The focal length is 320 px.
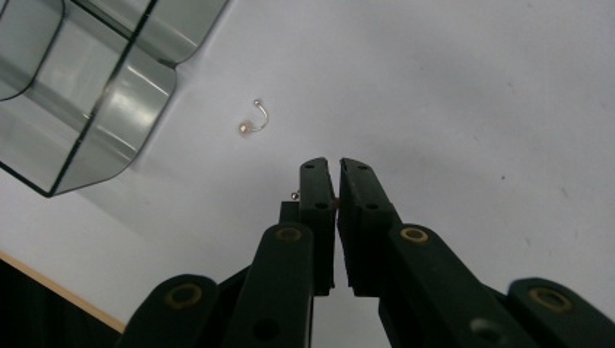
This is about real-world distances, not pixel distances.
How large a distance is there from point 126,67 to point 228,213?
8.2 cm

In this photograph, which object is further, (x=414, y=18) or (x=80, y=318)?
(x=80, y=318)

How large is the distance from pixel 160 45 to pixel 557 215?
197 millimetres

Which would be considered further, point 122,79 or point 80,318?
point 80,318

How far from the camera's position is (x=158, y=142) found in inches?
5.92

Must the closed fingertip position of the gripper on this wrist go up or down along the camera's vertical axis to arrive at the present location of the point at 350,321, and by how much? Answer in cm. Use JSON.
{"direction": "down", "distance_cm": 6.8}

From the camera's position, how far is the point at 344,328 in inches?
6.30

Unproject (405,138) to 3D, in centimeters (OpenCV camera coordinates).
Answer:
(4.4, -1.6, 14.2)

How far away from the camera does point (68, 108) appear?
0.491 feet

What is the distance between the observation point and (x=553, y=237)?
14.5 cm

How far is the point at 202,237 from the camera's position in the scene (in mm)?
157

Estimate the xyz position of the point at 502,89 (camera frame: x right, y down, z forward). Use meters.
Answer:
(0.085, -0.037, 0.136)

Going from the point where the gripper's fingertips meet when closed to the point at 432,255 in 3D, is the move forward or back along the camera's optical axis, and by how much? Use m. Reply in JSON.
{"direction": "back", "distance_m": 0.050}

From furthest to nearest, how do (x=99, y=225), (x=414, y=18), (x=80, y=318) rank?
1. (x=80, y=318)
2. (x=99, y=225)
3. (x=414, y=18)

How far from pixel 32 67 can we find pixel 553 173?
245mm

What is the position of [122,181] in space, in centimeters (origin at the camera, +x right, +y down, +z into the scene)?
(-9.1, 0.4, 15.5)

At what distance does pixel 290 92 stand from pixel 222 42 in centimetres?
3.7

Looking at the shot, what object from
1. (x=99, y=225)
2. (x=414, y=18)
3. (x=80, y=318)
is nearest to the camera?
(x=414, y=18)

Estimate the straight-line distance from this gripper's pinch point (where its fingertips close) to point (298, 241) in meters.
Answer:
0.048

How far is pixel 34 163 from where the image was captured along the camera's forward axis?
156 millimetres

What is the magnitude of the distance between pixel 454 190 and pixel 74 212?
0.614 ft

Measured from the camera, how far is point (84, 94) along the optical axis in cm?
14.8

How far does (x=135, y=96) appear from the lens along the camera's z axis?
14.6cm

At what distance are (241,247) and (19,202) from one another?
11.7 cm

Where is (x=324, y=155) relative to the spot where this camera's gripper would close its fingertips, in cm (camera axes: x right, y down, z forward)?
(-0.1, -1.5, 3.3)

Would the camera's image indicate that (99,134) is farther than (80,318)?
No

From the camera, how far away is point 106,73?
0.146 m
